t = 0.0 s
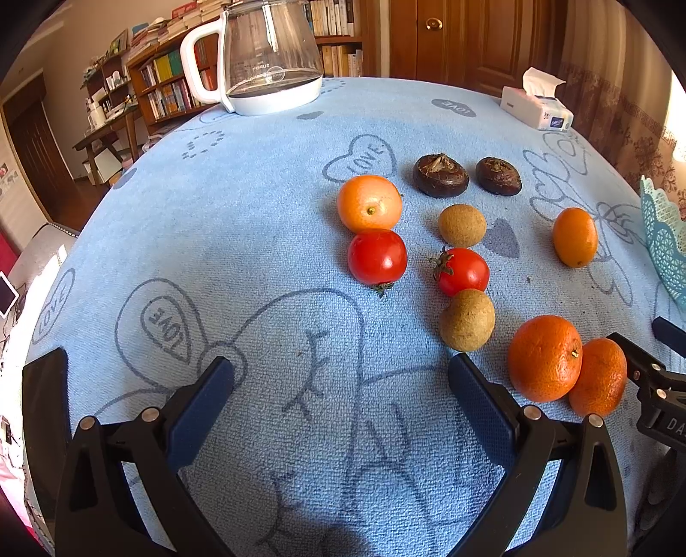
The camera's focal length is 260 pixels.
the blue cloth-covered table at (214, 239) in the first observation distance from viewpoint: 15.7 centimeters.
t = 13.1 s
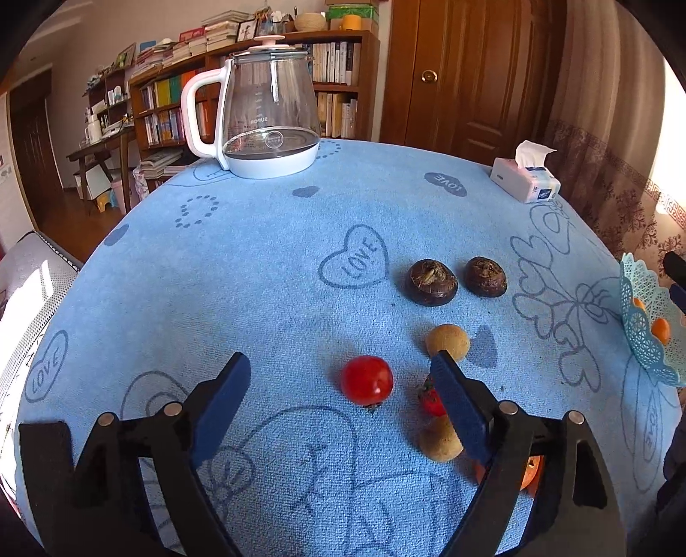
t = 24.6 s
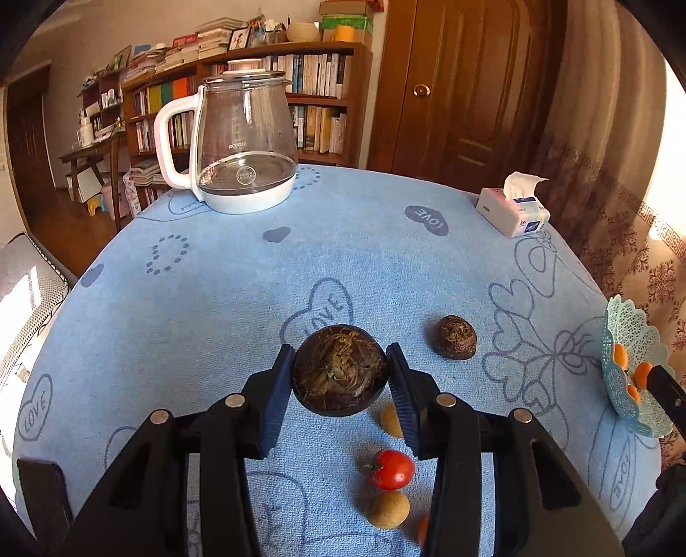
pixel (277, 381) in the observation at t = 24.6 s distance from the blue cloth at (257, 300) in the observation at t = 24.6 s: 14.6 centimeters.
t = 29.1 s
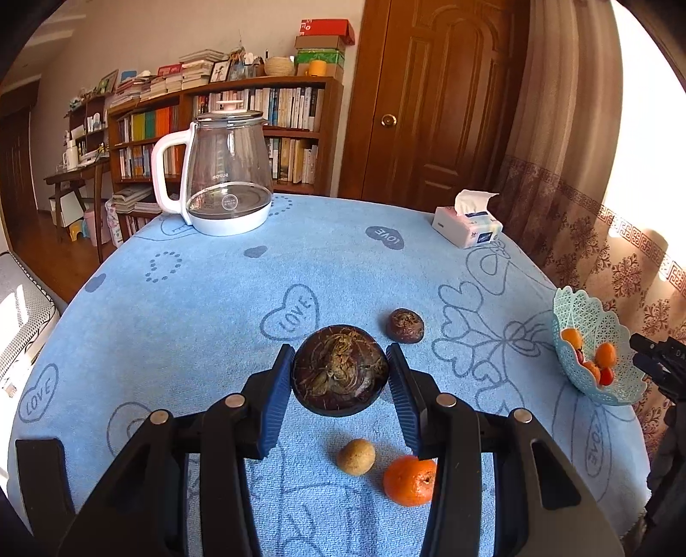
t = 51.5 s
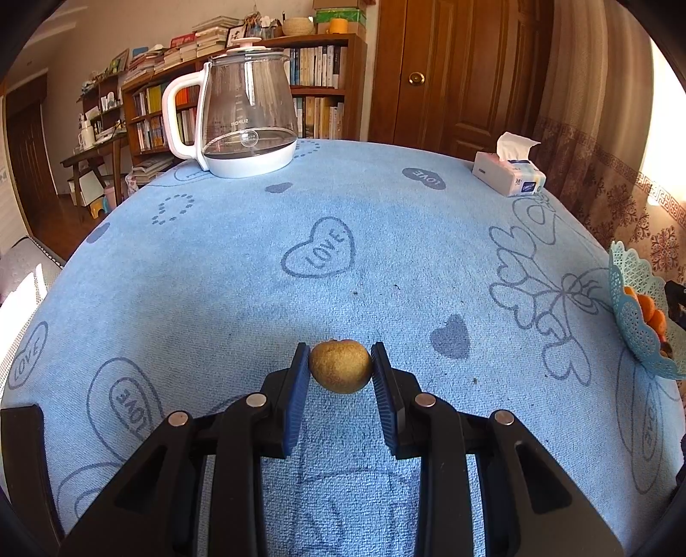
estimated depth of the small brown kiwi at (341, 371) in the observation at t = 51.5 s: 10.7 centimeters.
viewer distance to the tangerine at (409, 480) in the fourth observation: 12.6 centimeters.
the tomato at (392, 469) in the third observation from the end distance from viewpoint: 12.3 centimeters.
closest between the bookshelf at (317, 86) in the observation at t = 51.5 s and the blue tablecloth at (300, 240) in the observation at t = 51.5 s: The blue tablecloth.
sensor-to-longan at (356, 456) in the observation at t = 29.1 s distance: 14.4 centimeters.
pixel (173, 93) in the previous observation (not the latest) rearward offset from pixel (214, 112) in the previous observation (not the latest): 62.0 centimeters.
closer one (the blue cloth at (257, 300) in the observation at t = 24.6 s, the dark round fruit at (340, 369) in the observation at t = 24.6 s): The dark round fruit.
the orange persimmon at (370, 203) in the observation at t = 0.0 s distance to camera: 12.9 centimeters.
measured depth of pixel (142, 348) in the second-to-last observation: 19.5 centimeters.
